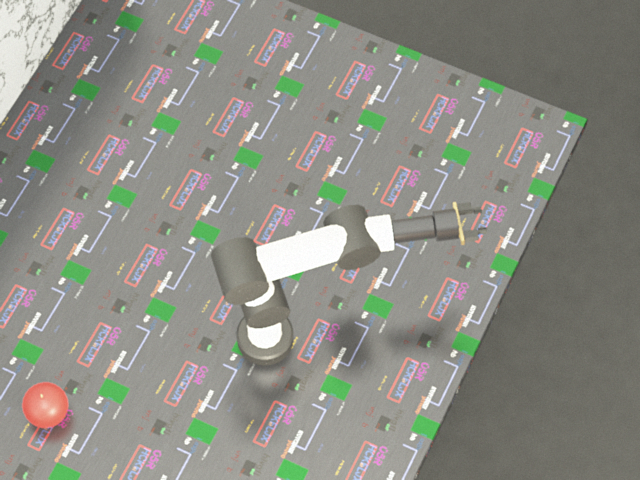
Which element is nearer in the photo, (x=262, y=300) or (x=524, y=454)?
(x=262, y=300)

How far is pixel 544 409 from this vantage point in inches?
154.64

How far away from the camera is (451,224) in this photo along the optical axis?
3159mm

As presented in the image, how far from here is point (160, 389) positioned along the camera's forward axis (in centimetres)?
330.6

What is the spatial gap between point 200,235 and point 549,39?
1.303 metres

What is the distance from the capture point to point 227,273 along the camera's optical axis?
3034 mm

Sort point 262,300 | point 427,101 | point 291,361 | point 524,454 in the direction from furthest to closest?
point 524,454 → point 427,101 → point 291,361 → point 262,300

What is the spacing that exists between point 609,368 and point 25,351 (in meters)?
1.345

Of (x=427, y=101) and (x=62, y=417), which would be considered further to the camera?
(x=427, y=101)

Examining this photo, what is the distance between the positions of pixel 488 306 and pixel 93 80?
0.924 metres

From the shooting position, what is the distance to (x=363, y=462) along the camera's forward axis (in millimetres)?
3237

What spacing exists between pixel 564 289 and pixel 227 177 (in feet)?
3.104

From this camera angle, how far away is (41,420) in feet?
10.572

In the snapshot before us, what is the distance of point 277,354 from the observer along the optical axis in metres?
3.300

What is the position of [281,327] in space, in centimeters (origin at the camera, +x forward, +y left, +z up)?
(332.3, 7.1, -16.2)

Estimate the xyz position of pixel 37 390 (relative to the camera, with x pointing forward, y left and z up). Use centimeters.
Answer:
(322.9, 50.8, -27.0)

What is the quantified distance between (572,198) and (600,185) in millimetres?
76

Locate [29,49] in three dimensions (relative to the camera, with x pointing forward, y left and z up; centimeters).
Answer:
(356.2, 57.6, 37.8)

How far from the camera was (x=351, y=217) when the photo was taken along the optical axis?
315.7 cm

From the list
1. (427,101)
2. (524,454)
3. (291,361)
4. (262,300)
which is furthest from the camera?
(524,454)

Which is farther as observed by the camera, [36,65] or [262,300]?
[36,65]

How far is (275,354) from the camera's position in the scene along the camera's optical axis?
329.9 centimetres

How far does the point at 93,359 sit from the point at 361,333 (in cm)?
50.0
